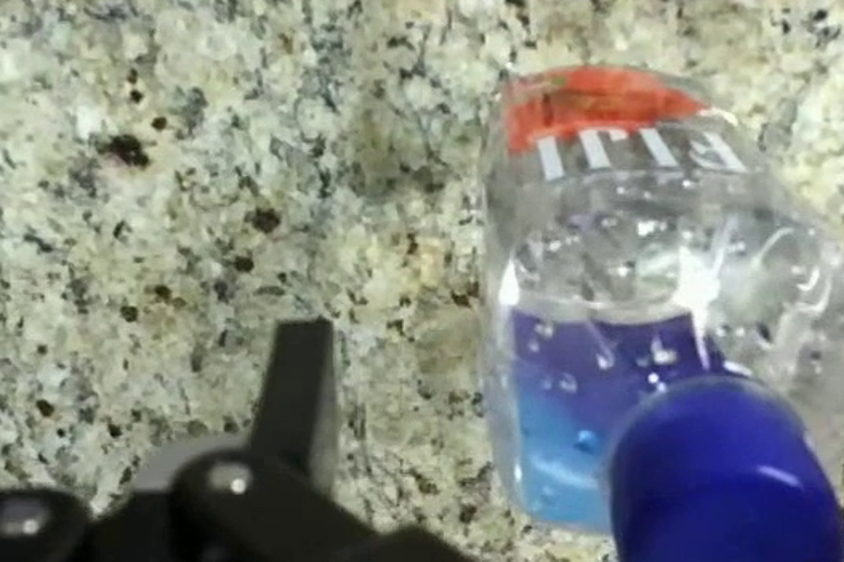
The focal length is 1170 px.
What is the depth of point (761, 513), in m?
0.151
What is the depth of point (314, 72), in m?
0.315
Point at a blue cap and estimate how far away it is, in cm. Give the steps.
Position in the image: (727, 500)
Edges: (609, 494), (835, 494)
Size in pixels = 835 - 609 = 226 px
Real size: about 3.0 cm
Depth = focal length * real size / size in pixels = 1170 * 3.0 / 226 = 15.5 cm
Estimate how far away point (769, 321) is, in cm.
18.7
